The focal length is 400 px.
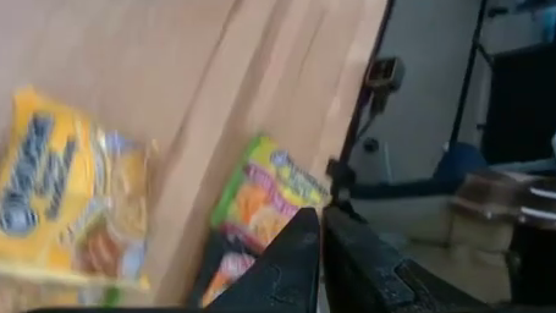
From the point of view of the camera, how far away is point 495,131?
8.235ft

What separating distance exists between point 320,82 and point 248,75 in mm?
118

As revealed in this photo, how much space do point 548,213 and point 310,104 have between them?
513 millimetres

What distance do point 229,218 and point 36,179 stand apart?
185 mm

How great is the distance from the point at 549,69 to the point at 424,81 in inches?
39.99

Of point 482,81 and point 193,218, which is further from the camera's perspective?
point 482,81

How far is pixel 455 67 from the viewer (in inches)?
96.01

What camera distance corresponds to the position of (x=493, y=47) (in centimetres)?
280.7

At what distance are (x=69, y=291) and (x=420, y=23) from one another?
7.463ft

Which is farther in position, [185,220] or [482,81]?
[482,81]

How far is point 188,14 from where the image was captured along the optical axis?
1.344 feet

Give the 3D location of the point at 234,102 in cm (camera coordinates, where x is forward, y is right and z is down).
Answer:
(44.5, -4.9, -6.1)

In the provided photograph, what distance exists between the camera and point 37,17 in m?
0.324

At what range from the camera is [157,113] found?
0.388m

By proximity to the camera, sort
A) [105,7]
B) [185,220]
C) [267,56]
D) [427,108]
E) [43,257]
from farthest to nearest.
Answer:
[427,108], [267,56], [185,220], [105,7], [43,257]

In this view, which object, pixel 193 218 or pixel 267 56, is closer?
pixel 193 218

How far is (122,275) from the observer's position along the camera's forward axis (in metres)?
0.289

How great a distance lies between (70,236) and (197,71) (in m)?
0.211

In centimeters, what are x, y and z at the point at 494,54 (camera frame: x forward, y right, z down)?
(279.8, 155.4, -73.3)

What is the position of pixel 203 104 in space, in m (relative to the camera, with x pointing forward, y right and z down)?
(0.421, -0.079, -0.055)

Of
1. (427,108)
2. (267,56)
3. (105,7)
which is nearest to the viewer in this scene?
(105,7)

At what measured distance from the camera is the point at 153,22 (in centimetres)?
38.6

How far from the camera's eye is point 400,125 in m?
2.047
